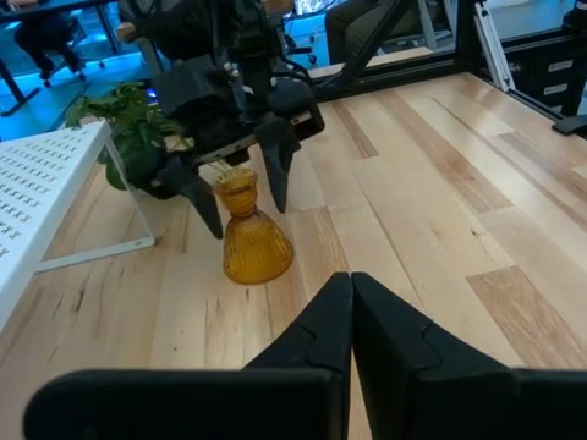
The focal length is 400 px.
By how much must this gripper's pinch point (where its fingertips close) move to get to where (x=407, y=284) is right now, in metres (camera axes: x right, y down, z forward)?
(0.083, 0.035, 0.229)

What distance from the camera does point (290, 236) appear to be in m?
0.419

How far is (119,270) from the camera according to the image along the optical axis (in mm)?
426

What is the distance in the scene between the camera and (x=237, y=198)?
343mm

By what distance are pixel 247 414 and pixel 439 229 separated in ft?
1.243

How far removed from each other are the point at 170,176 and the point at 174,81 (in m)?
0.083

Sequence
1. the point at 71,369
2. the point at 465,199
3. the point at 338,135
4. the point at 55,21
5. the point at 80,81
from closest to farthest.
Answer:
the point at 71,369
the point at 465,199
the point at 338,135
the point at 55,21
the point at 80,81

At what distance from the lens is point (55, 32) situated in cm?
395.5

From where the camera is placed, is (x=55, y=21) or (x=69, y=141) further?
(x=55, y=21)

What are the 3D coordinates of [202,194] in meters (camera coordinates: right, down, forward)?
(-0.081, -0.022, 0.362)

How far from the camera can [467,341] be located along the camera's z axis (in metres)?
0.283

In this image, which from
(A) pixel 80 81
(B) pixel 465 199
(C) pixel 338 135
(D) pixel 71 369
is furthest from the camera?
(A) pixel 80 81

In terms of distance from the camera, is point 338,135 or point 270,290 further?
point 338,135

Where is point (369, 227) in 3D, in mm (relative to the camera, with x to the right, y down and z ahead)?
(79, 8, 406)

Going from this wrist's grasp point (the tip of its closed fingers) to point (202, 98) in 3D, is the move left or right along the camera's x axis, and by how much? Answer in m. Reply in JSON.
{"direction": "left", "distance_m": 0.089}

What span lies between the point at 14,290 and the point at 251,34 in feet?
1.649

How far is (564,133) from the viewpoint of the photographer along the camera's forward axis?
0.474 meters

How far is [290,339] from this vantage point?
6.8cm

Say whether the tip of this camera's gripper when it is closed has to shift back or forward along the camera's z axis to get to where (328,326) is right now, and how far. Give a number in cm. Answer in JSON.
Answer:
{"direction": "back", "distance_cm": 3.6}

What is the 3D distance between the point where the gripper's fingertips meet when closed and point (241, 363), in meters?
0.225

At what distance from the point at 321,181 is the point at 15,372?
0.356 m

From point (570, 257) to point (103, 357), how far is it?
405mm

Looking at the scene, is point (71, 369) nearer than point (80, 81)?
Yes

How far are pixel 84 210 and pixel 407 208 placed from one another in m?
0.416

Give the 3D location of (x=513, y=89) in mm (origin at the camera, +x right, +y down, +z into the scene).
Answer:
(346, -205, 604)

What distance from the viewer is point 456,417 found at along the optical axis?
0.145ft

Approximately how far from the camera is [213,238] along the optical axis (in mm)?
441
